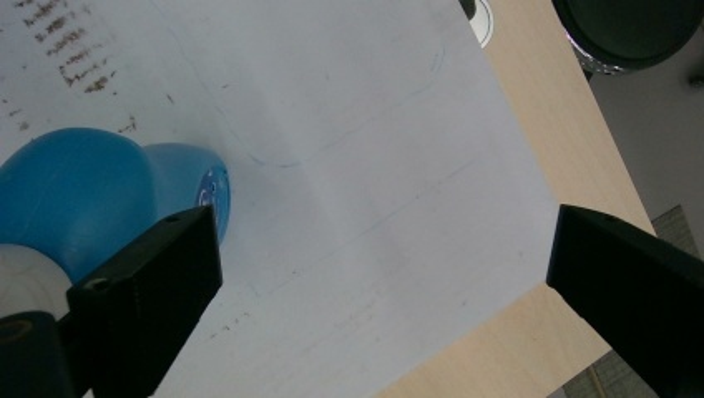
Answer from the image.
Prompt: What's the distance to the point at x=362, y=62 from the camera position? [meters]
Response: 0.276 meters

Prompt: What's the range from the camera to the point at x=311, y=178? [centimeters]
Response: 27.8 centimeters

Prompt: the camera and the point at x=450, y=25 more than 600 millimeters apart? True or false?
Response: False

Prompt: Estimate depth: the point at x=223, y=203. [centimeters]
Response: 24.3 centimeters

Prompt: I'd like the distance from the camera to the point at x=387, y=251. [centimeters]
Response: 29.2 centimeters

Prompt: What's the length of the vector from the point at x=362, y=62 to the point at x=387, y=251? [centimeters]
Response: 15.0 centimeters

